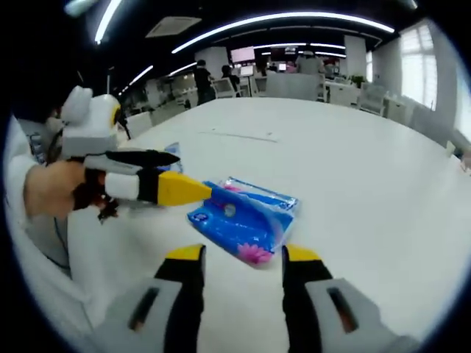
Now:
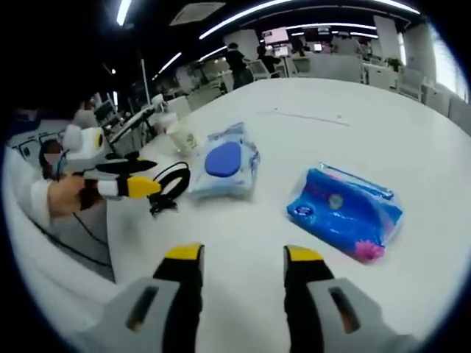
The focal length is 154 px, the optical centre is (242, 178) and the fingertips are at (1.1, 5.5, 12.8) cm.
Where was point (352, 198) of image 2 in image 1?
[243, 207]
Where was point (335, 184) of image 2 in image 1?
[228, 196]
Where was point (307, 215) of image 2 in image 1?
[201, 221]
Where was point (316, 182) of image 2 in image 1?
[213, 194]
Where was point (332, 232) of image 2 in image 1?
[220, 235]
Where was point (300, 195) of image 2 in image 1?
[202, 204]
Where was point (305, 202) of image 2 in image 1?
[204, 210]
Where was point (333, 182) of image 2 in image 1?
[226, 193]
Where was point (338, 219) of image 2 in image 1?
[228, 225]
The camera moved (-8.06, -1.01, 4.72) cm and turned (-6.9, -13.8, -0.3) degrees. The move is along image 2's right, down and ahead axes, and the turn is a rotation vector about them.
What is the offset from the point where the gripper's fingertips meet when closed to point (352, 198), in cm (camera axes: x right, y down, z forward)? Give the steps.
In image 1: (243, 207)
Lens distortion: too large to triangulate
Estimated depth ≈ 14.9 cm
Right of the camera ≈ 13.1 cm
Down from the camera ≈ 2.3 cm
Offset = (right, down, depth) − fingertips = (13.1, 2.3, 14.9) − (1.1, 5.5, 12.8) = (12.0, -3.2, 2.1) cm
Between the fingers? no
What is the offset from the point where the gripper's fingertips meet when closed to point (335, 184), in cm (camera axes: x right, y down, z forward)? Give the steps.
In image 1: (228, 196)
Lens distortion: too large to triangulate
Estimated depth ≈ 16.4 cm
Right of the camera ≈ 11.3 cm
Down from the camera ≈ 0.8 cm
Offset = (right, down, depth) − fingertips = (11.3, 0.8, 16.4) − (1.1, 5.5, 12.8) = (10.2, -4.7, 3.6) cm
Between the fingers? no
